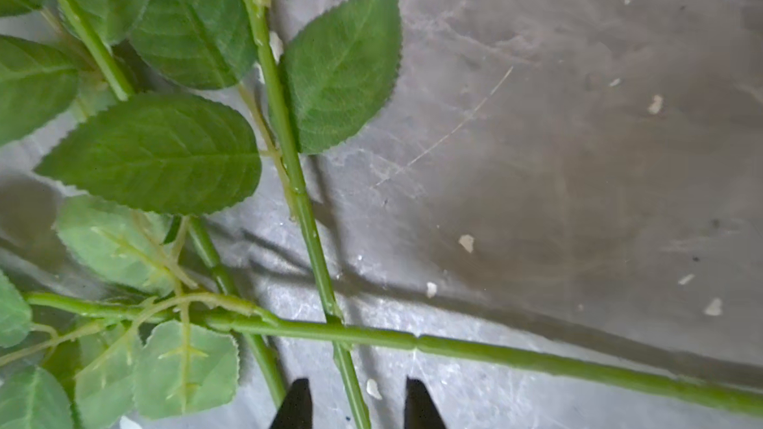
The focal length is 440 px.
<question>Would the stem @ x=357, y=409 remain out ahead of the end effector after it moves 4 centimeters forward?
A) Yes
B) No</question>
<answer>B)</answer>
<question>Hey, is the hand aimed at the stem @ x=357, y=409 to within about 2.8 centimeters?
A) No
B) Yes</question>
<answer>A)</answer>
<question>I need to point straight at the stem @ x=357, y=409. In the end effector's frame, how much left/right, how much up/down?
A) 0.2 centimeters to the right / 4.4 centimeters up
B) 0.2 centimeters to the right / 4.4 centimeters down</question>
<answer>B)</answer>
